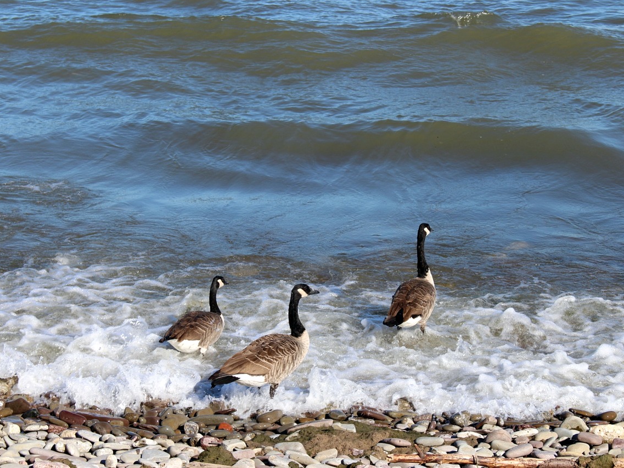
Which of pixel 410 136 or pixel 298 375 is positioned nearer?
pixel 298 375

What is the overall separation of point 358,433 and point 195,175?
59.3ft

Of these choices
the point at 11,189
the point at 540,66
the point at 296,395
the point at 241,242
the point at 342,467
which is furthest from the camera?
the point at 540,66

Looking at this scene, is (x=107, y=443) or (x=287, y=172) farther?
(x=287, y=172)

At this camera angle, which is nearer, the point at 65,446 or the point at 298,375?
the point at 65,446

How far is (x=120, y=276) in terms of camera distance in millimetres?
20554

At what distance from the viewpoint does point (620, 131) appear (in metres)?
32.2

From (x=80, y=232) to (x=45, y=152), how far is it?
27.7 feet

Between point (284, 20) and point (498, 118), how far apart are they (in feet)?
44.1

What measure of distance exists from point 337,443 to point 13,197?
626 inches

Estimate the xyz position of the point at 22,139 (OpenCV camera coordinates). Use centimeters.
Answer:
(-672, -220, 3276)

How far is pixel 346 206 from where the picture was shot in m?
26.7

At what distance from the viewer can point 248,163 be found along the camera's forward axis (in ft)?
103

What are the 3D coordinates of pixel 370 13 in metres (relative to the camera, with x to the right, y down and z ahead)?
(1.96, -7.35, 47.07)

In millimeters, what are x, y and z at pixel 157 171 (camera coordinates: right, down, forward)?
(-3346, -1352, 30537)

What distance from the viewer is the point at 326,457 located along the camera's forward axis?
11.7 meters

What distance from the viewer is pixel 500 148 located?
31747mm

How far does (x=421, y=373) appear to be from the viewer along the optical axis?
1546 cm

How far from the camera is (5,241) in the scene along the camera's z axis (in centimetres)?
2283

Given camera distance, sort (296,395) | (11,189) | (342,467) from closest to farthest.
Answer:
(342,467), (296,395), (11,189)

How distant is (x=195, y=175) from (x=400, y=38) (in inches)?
575

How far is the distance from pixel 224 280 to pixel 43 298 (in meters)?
2.63

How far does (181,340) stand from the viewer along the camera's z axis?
50.8ft
